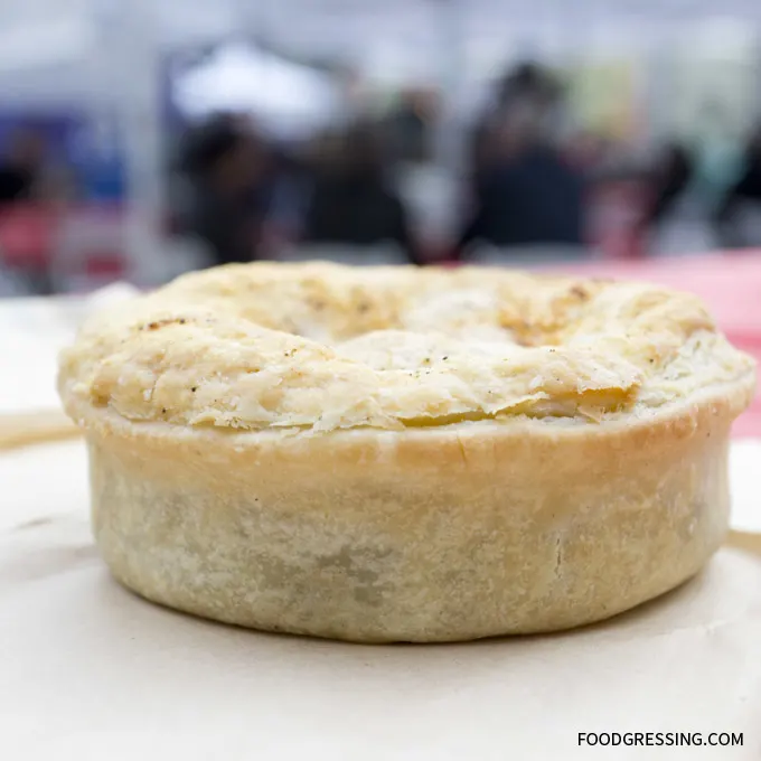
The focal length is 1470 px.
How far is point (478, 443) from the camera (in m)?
0.221
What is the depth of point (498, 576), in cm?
23.1
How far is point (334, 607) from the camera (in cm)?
23.2
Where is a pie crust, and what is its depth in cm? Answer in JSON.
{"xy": [406, 447], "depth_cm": 22.0}
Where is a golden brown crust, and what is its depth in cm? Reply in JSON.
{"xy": [391, 347], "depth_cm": 25.4}
